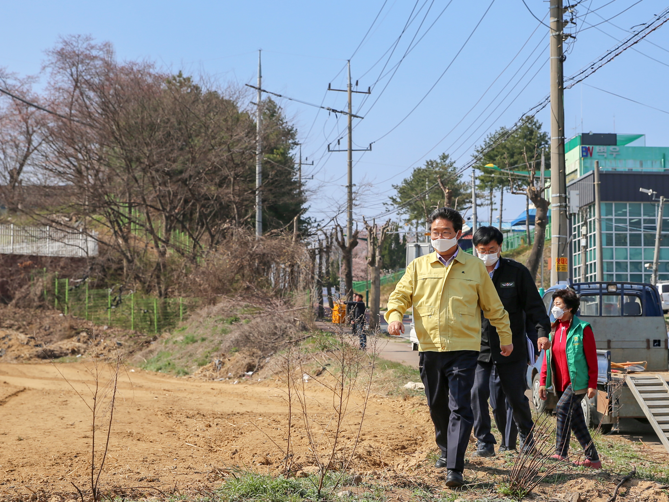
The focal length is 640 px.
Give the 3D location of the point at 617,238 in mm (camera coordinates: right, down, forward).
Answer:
(18028, -815, 41071)

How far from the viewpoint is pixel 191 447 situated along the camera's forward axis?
278 inches

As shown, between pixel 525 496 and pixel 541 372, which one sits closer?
pixel 525 496

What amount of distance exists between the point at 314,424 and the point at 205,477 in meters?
3.22

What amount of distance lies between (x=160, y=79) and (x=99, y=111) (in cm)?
316

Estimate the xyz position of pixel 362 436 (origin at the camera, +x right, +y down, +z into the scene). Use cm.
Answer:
(32, 212, 734)

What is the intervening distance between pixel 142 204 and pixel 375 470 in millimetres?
21069

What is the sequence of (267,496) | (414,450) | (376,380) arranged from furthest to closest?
(376,380) → (414,450) → (267,496)

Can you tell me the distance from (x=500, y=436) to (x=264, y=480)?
3518 millimetres

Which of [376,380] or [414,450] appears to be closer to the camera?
[414,450]

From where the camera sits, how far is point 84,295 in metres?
24.3

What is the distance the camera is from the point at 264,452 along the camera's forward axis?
6.50 m

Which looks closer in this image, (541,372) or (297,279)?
(541,372)

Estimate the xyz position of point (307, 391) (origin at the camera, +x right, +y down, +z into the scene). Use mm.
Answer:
(-520, 2680, 12255)

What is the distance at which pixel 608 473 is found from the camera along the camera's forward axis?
190 inches

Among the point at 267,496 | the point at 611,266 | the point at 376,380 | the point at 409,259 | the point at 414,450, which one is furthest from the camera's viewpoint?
the point at 611,266

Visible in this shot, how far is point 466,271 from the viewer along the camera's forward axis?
460 centimetres

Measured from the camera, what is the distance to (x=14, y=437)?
7.86 meters

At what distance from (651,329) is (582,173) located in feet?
148

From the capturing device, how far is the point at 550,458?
15.9ft

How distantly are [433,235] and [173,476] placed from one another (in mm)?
2859

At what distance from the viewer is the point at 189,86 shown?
26592mm

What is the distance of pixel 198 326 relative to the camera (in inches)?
756
